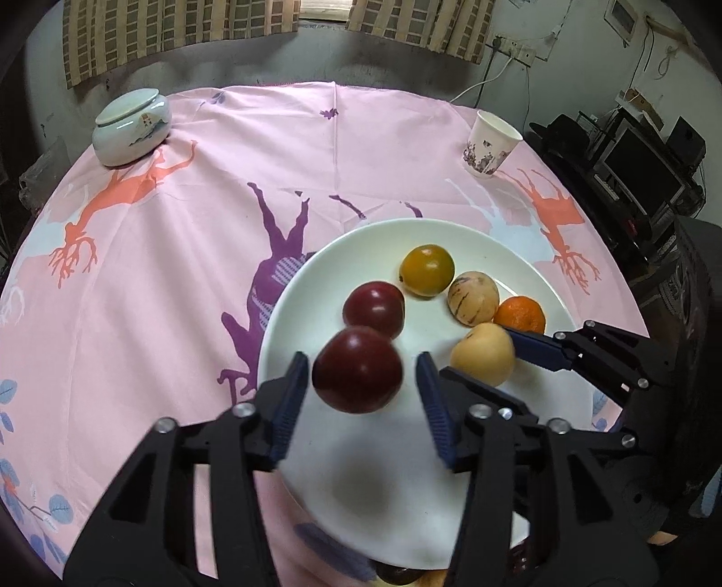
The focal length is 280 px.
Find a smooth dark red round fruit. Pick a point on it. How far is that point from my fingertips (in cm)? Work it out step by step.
Where the fingertips would meet: at (360, 359), depth ≈ 13.1 cm
Smooth dark red round fruit: at (357, 374), depth ≈ 9.9 cm
Forward = object depth - fingertip depth = 9.9 - 13.1 = -3.2 cm
Right of the fingertips ≈ -0.1 cm
Down from the fingertips ≈ -0.2 cm
Total distance = sqrt(forward^2 + right^2 + down^2) = sqrt((-3.2)^2 + (-0.1)^2 + (-0.2)^2) = 3.2 cm
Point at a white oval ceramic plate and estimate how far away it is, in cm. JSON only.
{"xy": [372, 480], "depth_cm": 13.7}
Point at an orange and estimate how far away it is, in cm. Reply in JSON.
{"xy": [520, 312], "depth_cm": 18.2}
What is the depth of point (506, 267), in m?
0.226
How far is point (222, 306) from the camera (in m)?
0.179
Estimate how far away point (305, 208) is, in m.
0.249
